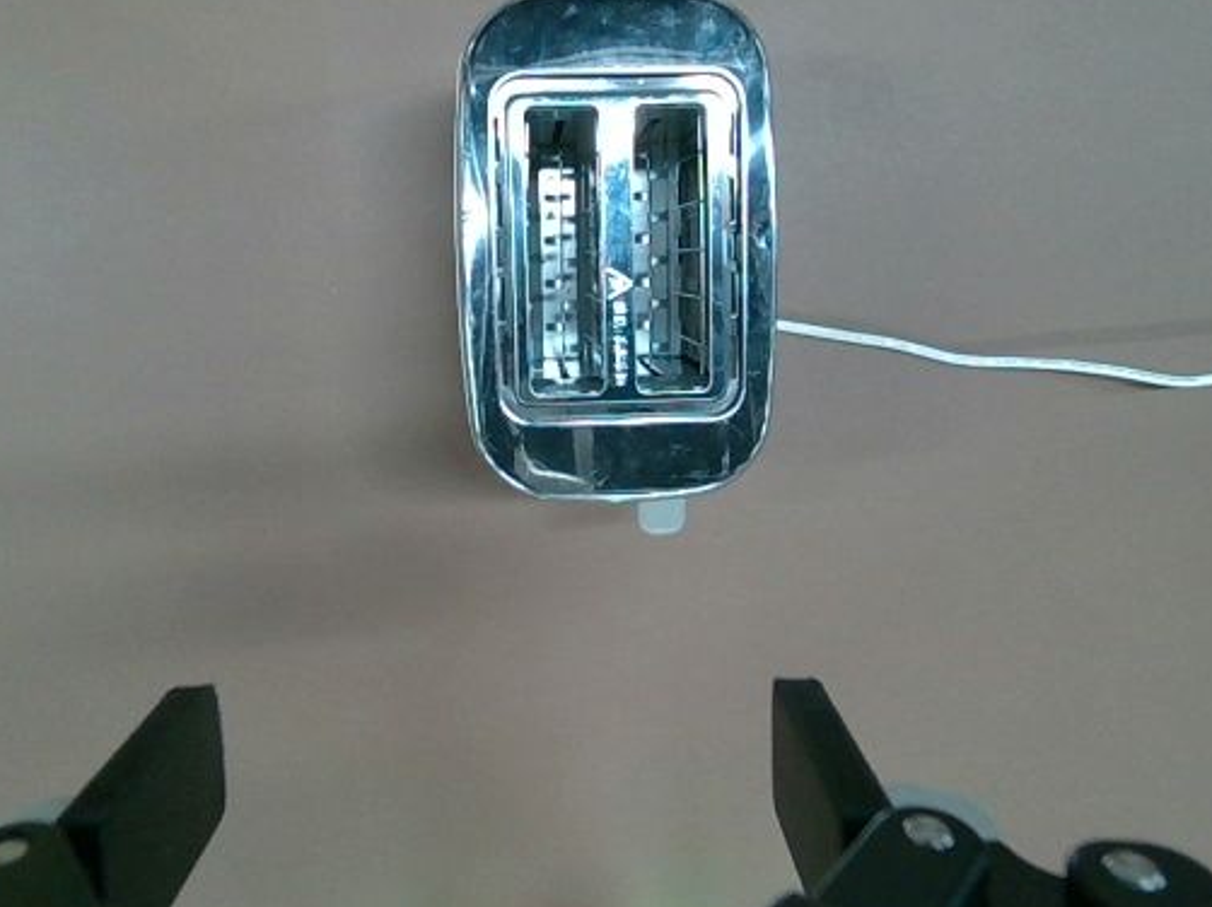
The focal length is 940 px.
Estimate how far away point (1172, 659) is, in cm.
67.6
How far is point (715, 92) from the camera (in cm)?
44.5
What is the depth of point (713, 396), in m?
0.465
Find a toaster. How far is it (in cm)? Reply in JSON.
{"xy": [614, 237], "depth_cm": 45.4}
